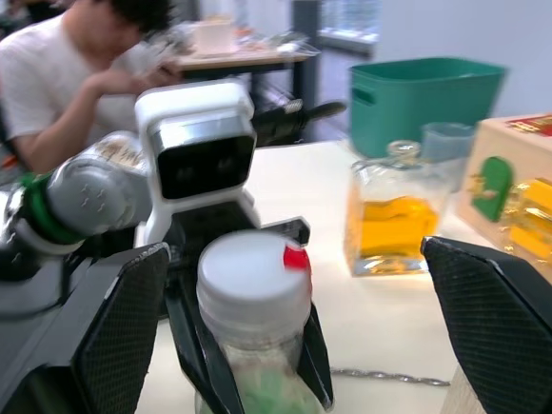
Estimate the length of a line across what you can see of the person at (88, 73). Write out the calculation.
True size ≈ 40.2 cm
Edges: (3, 113), (151, 44)
Size in pixels = √((151 - 3)² + (113 - 44)²) = 163 px
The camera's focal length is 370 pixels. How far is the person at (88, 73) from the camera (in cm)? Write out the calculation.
Depth = focal length · true size / size in pixels = 370 · 40.2 / 163 = 91.3 cm
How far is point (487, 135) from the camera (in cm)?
43.4
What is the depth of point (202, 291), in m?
0.126
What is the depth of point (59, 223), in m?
0.280
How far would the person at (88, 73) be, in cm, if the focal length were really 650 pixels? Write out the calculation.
Depth = focal length · true size / size in pixels = 650 · 40.2 / 163 = 160.3 cm
